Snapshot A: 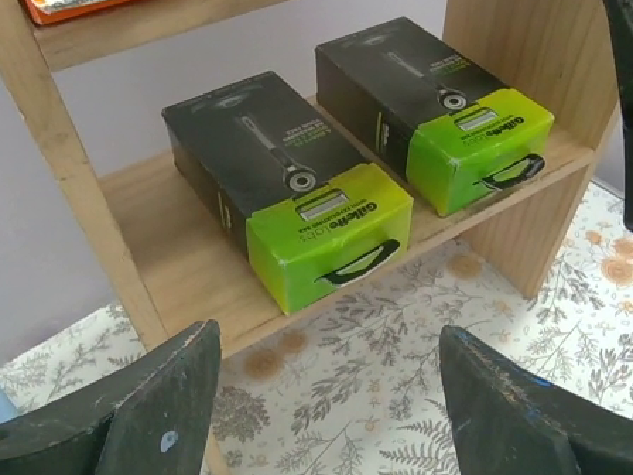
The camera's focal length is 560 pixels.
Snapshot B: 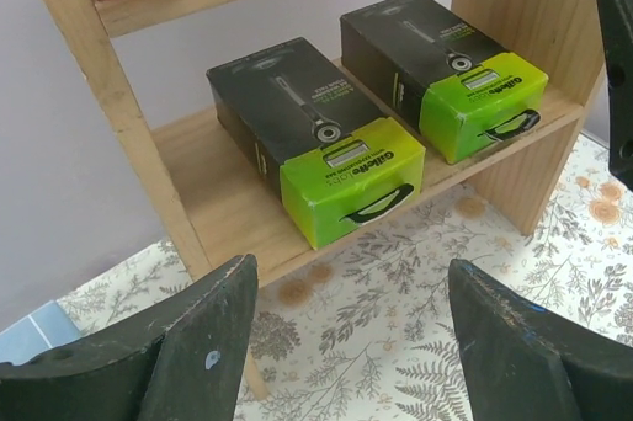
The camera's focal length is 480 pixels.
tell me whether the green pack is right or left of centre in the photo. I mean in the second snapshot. right
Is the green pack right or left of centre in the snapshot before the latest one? right
